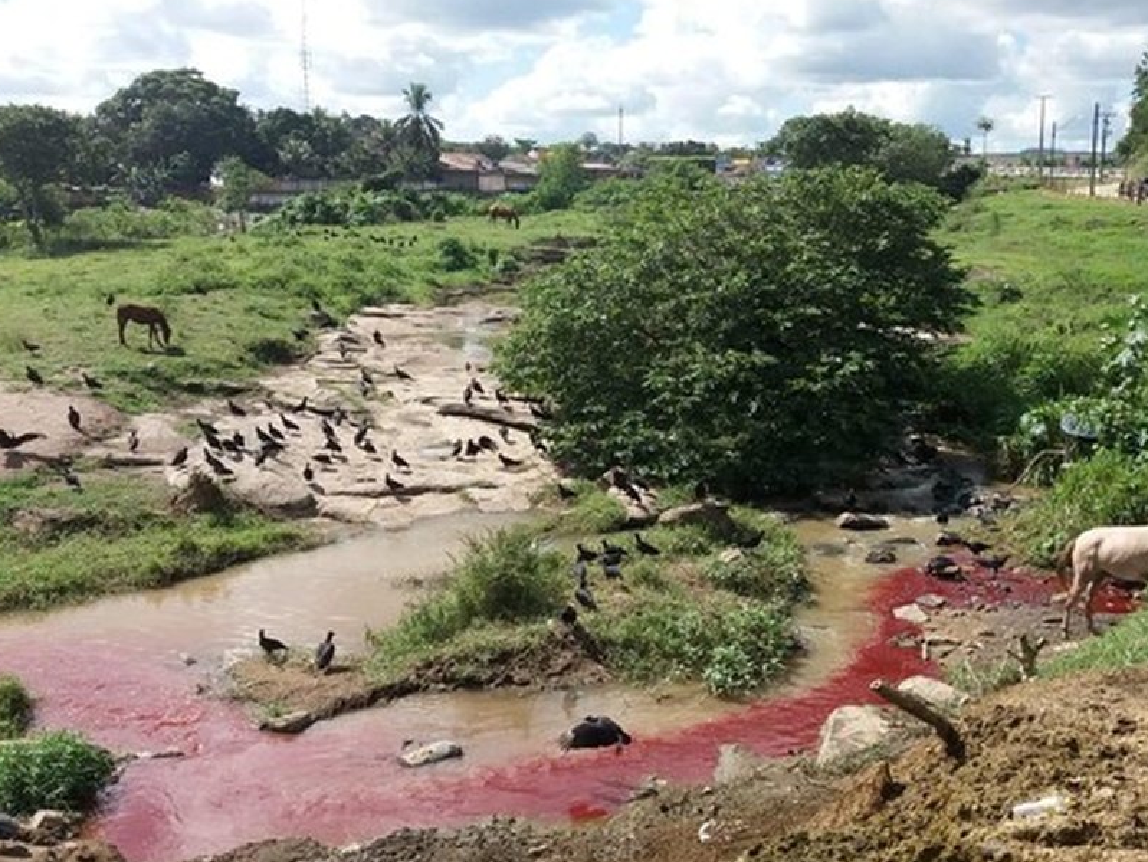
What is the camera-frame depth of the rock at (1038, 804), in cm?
807.0
